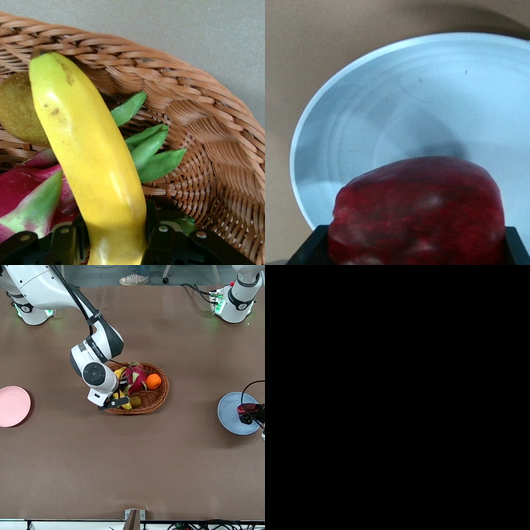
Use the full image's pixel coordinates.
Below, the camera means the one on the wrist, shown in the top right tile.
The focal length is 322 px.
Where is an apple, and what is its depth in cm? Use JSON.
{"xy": [418, 243], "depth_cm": 12.6}
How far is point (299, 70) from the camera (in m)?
0.17
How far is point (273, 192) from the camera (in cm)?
22.9
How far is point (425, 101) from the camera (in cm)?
17.3
